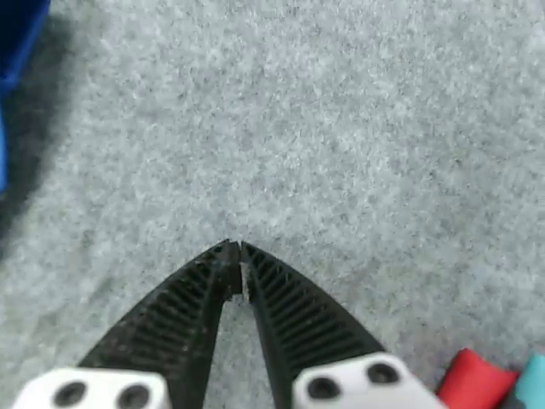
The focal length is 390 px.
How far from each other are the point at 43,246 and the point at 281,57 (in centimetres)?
10.3

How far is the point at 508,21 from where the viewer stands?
156mm

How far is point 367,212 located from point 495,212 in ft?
0.175

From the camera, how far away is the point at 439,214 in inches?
5.85

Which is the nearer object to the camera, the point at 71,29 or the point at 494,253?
the point at 71,29

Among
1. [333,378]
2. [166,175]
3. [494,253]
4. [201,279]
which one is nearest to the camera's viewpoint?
[333,378]

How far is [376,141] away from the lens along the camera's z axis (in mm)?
145

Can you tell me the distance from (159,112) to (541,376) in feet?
0.520

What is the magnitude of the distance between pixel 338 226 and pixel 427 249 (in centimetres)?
3.6

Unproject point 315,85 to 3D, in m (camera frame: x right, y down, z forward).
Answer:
(0.018, -0.041, 0.142)

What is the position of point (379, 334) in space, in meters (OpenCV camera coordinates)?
(0.041, 0.050, 0.143)

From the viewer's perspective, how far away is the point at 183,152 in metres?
0.133

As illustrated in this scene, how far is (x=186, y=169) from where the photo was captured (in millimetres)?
133

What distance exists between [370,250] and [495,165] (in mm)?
62

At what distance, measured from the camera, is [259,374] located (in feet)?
0.445

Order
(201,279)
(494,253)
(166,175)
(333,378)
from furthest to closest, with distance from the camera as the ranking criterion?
(494,253) → (166,175) → (201,279) → (333,378)

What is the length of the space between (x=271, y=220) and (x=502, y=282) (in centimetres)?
9.6

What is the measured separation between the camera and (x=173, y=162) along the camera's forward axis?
132mm

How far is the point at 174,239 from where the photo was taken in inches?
5.21

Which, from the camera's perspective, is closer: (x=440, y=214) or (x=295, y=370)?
(x=295, y=370)

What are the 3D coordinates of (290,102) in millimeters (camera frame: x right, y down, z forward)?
(8, -35, 140)

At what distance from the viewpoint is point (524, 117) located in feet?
0.514
